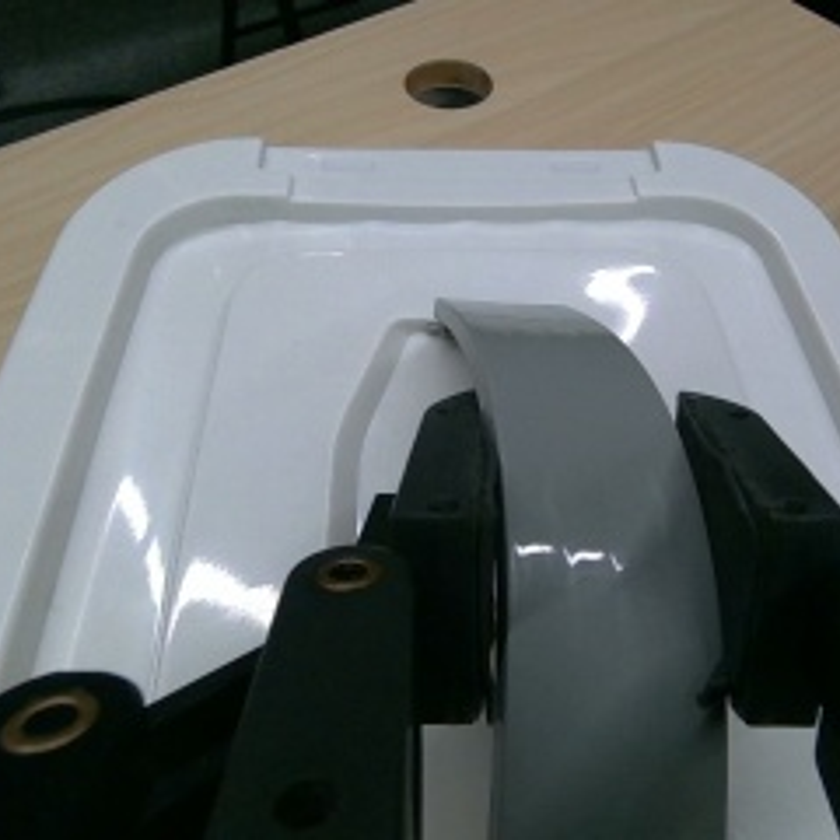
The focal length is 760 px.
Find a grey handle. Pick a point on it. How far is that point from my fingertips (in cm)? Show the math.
Where the fingertips would meet: at (589, 471), depth ≈ 11.4 cm
Grey handle: at (572, 509), depth ≈ 8.1 cm
Ahead = object depth − fingertip depth = 8.1 − 11.4 = -3.3 cm
Right of the fingertips ≈ -0.5 cm
Down from the fingertips ≈ 0.2 cm
Total distance = √(ahead² + right² + down²) = √((-3.3)² + (-0.5)² + 0.2²) = 3.3 cm
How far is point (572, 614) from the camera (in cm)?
7.6
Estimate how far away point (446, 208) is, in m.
0.168
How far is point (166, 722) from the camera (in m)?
0.065
